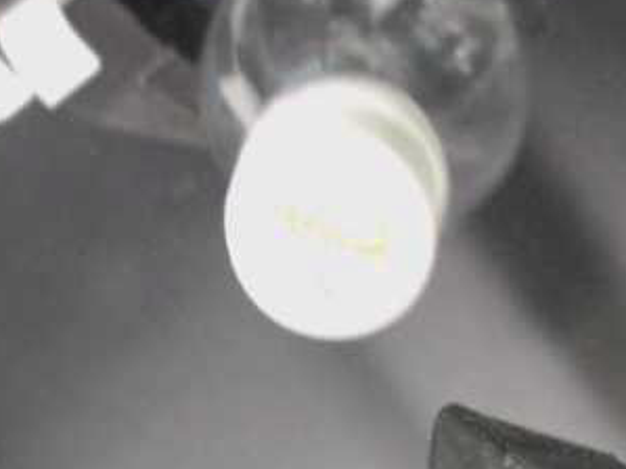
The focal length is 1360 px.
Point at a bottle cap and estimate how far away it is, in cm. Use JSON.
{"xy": [340, 183], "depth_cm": 19.7}
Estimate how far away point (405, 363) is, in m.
0.427
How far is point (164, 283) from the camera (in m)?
0.432
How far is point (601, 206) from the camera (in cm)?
39.5
